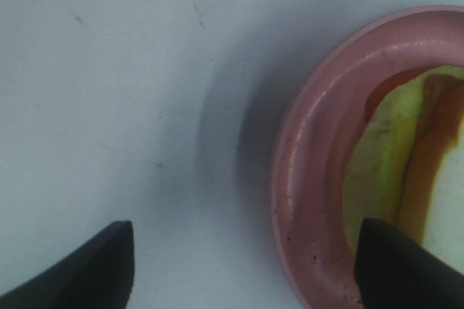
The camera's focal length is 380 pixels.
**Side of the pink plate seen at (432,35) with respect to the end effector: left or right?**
right

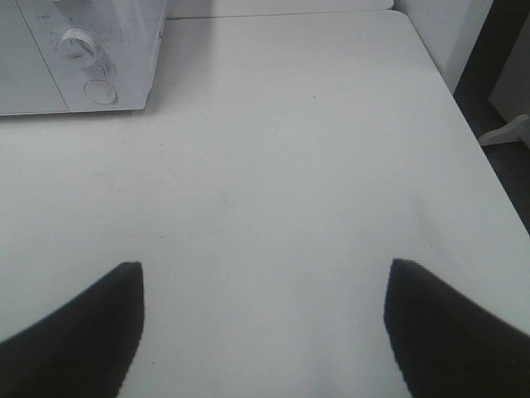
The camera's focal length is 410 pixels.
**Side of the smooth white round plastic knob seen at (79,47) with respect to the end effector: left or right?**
left

